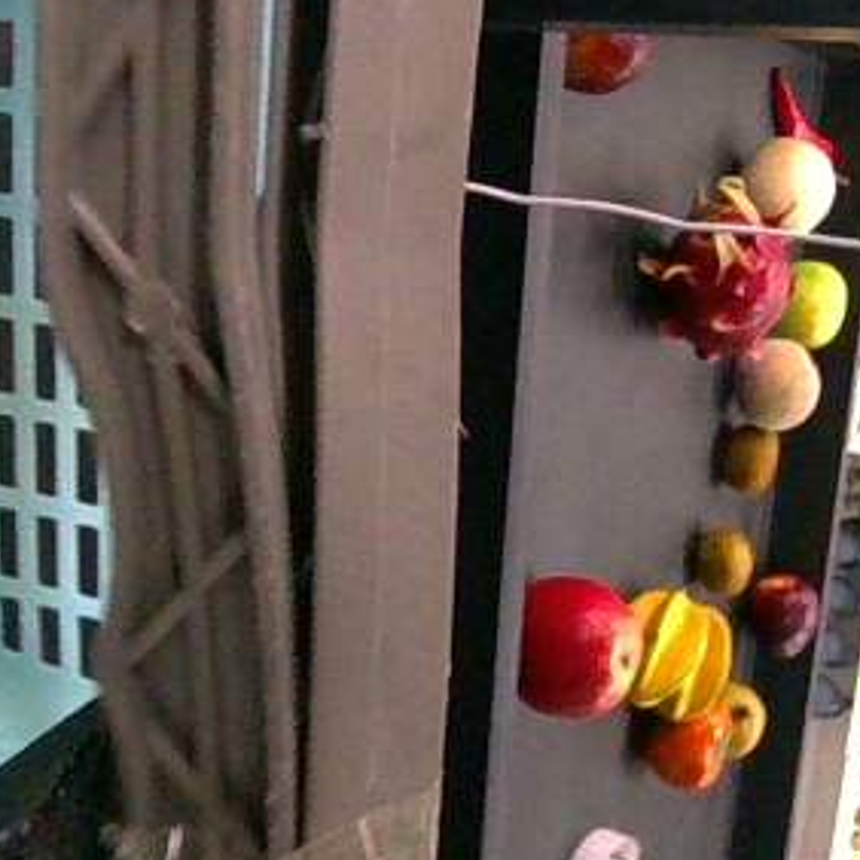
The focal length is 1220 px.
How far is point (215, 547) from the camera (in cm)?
8.4
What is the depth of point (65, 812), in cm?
8.3
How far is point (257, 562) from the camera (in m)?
0.082
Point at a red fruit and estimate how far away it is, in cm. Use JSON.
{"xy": [584, 629], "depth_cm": 81.7}
